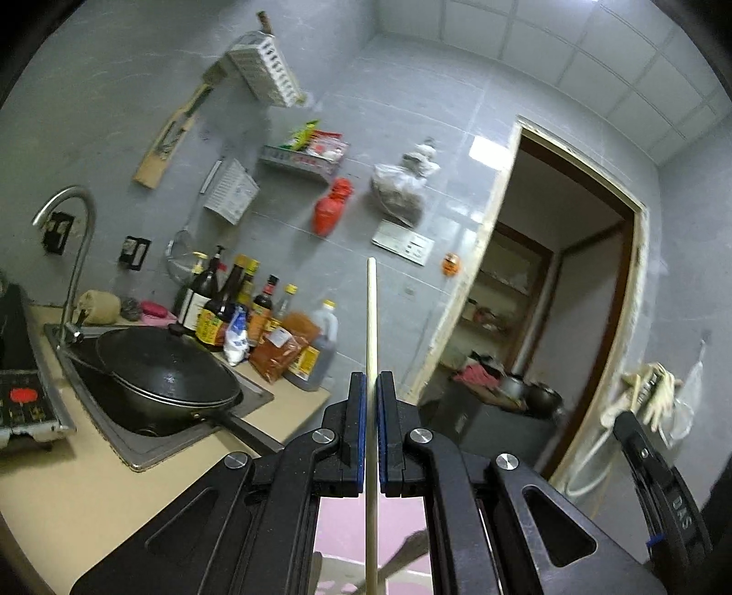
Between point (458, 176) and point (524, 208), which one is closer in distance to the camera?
point (458, 176)

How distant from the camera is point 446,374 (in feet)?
6.678

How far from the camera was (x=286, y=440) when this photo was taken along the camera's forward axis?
1.495ft

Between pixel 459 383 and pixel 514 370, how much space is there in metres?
0.693

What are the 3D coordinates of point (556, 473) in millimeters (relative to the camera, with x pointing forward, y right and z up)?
(761, 729, -633)

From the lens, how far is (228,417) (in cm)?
35.5

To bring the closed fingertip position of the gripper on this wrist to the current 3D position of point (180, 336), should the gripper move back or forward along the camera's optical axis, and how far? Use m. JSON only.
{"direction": "forward", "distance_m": 0.320}

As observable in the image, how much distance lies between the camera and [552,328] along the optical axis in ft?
5.292

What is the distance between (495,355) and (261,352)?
1.879 meters

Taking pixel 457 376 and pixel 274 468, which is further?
pixel 457 376

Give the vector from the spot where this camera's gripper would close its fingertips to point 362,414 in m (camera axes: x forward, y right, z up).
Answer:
(-0.035, -0.002, -0.003)

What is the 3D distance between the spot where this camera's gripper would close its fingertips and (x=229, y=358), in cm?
63.0

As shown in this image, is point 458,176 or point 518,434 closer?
point 458,176

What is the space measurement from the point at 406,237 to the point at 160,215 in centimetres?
69.3

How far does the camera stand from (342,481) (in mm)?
66

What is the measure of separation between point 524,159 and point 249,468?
191.9cm

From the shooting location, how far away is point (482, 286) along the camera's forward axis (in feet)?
6.868

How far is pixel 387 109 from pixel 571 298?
155.9cm

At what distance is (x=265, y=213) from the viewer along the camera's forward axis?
2.869ft

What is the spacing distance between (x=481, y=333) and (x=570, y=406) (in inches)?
41.25

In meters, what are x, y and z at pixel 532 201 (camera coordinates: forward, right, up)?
(1.711, 1.221, 0.792)

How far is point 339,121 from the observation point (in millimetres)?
872

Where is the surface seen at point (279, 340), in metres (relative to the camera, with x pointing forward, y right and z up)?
(0.710, -0.230, -0.084)

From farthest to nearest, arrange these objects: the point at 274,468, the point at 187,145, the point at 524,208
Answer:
1. the point at 524,208
2. the point at 187,145
3. the point at 274,468

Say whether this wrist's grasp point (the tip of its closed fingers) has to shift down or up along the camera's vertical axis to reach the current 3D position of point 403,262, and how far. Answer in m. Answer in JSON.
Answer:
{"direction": "up", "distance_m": 0.173}

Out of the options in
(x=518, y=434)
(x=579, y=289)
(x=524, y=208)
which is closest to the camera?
(x=518, y=434)

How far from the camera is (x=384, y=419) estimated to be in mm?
92
